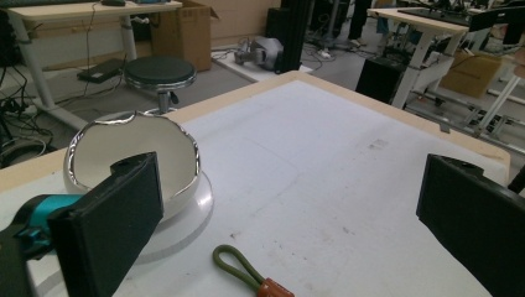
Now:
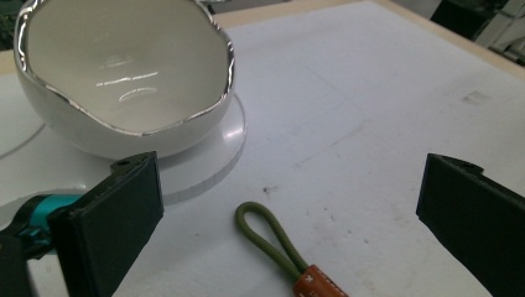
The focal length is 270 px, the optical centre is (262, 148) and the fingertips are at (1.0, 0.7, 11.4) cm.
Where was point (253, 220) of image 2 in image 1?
[225, 257]
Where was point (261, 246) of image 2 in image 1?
[232, 272]
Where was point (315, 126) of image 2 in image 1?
[263, 185]
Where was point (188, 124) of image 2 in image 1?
[174, 199]
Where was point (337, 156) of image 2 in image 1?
[280, 203]
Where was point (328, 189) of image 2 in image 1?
[276, 228]
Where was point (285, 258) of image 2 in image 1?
[249, 276]
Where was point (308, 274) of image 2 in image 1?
[265, 283]
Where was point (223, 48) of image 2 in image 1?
[191, 146]
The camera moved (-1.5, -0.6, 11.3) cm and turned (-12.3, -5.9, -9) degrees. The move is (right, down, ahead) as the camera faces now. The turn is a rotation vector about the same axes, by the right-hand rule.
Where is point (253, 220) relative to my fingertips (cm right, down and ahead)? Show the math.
In image 1: (225, 257)
Lens distortion: small
Without the rotation = (225, 257) rotated by (12.3, 5.9, 9) degrees = (243, 189)
Parallax in y = 189 - 220 = -31 px
Pixels from centre = 189 - 148 = 41 px
Depth = (focal length * move down - pixels from centre * move ahead) / parallax = (270 * (-0.6) - 41 * 11.3) / (-31) = (-162 - 463.3) / (-31) = -625.3 / (-31) = 20.2 cm
Right of the camera = (x - centre x) * depth / focal length = (253 - 262) * 20.2 / 270 = -0.7 cm
Down from the camera = (y - centre y) * depth / focal length = (220 - 148) * 20.2 / 270 = 5.4 cm
From the fingertips = (right, down, depth) - fingertips = (-0.7, 5.4, 20.2) - (1.0, 0.7, 11.4) = (-1.7, 4.7, 8.8) cm
Between the fingers? no
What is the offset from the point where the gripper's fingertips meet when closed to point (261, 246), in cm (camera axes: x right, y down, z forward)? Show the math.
In image 1: (232, 272)
Lens distortion: small
Without the rotation = (232, 272) rotated by (12.3, 5.9, 9) degrees = (248, 203)
Parallax in y = 203 - 246 = -43 px
Pixels from centre = 203 - 148 = 55 px
Depth = (focal length * move down - pixels from centre * move ahead) / parallax = (270 * (-0.6) - 55 * 11.3) / (-43) = (-162 - 621.5) / (-43) = -783.5 / (-43) = 18.2 cm
Right of the camera = (x - centre x) * depth / focal length = (261 - 262) * 18.2 / 270 = -0.1 cm
Down from the camera = (y - centre y) * depth / focal length = (246 - 148) * 18.2 / 270 = 6.6 cm
From the fingertips = (right, down, depth) - fingertips = (-0.1, 6.6, 18.2) - (1.0, 0.7, 11.4) = (-1.1, 5.9, 6.8) cm
Between the fingers? no
